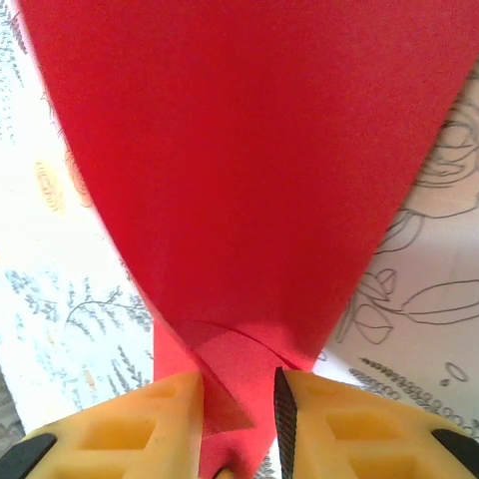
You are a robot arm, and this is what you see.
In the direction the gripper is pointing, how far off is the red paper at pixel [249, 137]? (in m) Close to 0.008 meters.
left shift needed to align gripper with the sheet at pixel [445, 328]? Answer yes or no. no
